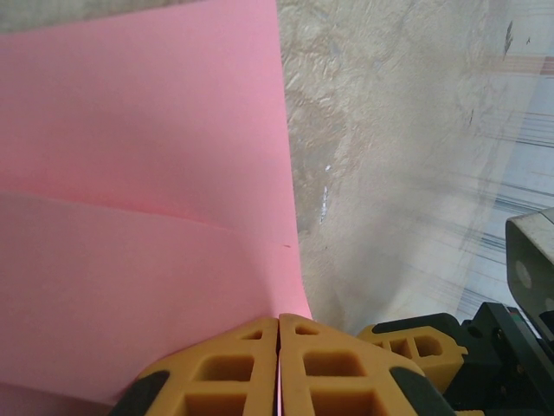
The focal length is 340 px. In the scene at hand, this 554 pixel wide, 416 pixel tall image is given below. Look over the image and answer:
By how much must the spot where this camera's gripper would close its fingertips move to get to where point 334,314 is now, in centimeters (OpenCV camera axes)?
(2.5, 1.2, 5.0)

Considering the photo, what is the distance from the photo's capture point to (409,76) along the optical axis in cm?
12.8

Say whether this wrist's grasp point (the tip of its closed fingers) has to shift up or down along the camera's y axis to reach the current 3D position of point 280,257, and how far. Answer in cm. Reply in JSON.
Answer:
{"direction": "up", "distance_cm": 2.0}

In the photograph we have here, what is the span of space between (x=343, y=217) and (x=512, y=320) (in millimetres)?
99

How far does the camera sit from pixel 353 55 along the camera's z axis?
3.71 inches

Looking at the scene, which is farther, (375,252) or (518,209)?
(518,209)

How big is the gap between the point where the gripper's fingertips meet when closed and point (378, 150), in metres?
0.07

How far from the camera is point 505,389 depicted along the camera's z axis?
0.451 ft

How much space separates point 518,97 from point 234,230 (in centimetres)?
43.9

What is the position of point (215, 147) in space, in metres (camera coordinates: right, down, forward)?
(-0.012, -0.012, 0.067)

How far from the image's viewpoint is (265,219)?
0.09 m

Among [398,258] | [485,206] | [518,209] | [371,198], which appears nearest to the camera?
[371,198]

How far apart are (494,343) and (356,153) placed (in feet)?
0.36

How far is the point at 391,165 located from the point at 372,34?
59 mm

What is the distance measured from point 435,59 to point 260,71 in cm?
11.0

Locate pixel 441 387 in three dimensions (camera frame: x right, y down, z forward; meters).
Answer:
(0.074, 0.080, 0.147)

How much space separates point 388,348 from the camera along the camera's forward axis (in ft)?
0.50

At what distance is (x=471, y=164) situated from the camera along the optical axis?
0.932 ft

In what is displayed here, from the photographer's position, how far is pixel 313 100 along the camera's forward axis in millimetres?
86

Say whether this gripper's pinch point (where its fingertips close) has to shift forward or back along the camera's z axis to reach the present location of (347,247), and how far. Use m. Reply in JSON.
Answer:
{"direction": "forward", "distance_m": 0.038}

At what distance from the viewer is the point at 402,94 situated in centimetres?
12.9

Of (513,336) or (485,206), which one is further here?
(485,206)

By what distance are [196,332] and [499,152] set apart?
1.501ft

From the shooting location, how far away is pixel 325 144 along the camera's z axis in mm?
97

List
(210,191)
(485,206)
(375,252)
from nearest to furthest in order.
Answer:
1. (210,191)
2. (375,252)
3. (485,206)

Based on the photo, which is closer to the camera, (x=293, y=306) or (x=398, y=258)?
(x=293, y=306)

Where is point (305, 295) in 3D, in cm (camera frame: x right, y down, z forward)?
(1.1, 3.1, 11.7)
